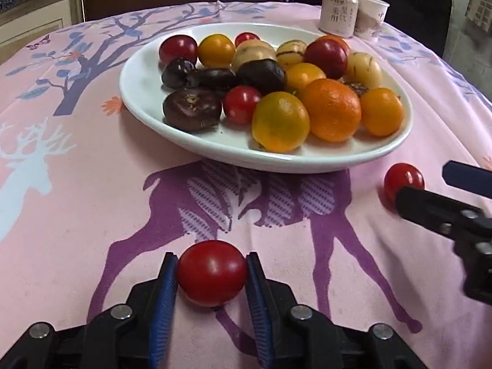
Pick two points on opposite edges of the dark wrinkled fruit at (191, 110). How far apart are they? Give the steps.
Physical span: about 4.0 cm
Opposite edges: (162, 110), (221, 110)
Span in pixels = 221 - 162 = 59 px
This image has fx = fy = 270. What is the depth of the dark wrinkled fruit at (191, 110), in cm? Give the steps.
Distance from the camera = focal length * physical span / span in pixels = 270 * 4.0 / 59 = 18.3 cm
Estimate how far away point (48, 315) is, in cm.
11.5
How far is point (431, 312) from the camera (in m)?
0.107
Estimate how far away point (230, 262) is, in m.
0.108
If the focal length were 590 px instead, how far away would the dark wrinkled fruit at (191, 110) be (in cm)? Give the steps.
Distance from the camera = focal length * physical span / span in pixels = 590 * 4.0 / 59 = 40.0 cm
